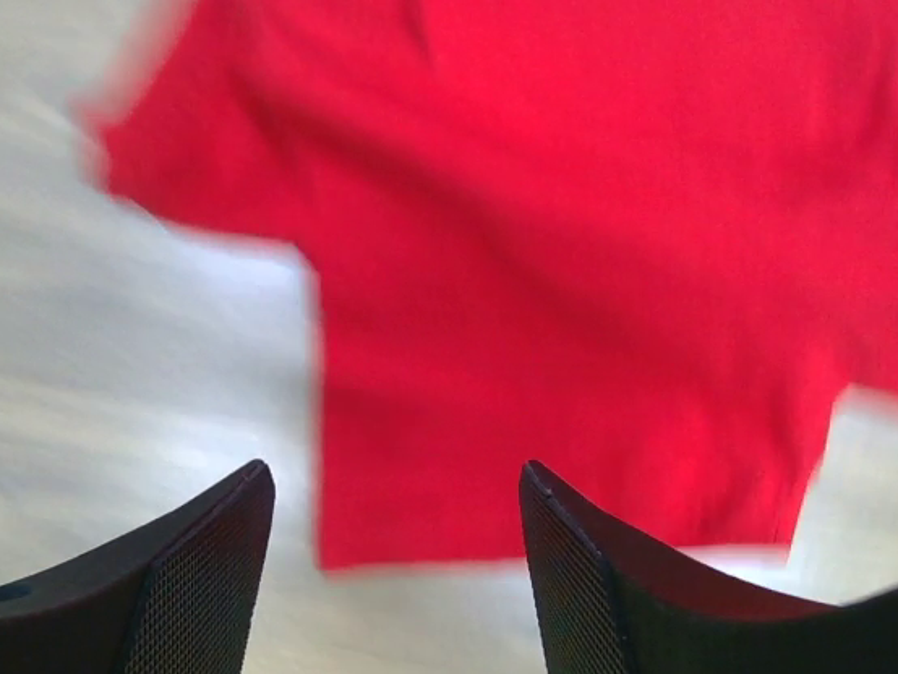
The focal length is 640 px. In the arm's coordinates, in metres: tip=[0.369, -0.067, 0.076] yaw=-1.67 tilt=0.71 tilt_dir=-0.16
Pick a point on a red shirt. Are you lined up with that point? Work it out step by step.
Red shirt: at (577, 243)
Going straight down, the gripper lands at: (390, 423)
Offset right in the picture ≈ 0.059 m
Offset up in the picture ≈ 0.057 m
Picture right, in the arm's axes = (cos(yaw), sin(yaw)) = (cos(-1.67), sin(-1.67)) = (-0.099, -0.995)
Picture up, in the arm's axes = (-sin(yaw), cos(yaw)) = (0.995, -0.099)
Move = offset right * picture right + offset up * picture up = 0.059 * (-0.099, -0.995) + 0.057 * (0.995, -0.099) = (0.051, -0.064) m
Goal = tip + move = (0.369, -0.067) + (0.051, -0.064) = (0.420, -0.131) m
Distance to move = sqrt(0.051^2 + (-0.064)^2) = 0.082 m
Lined up (within 0.02 m)? 0.082 >= 0.02, so no
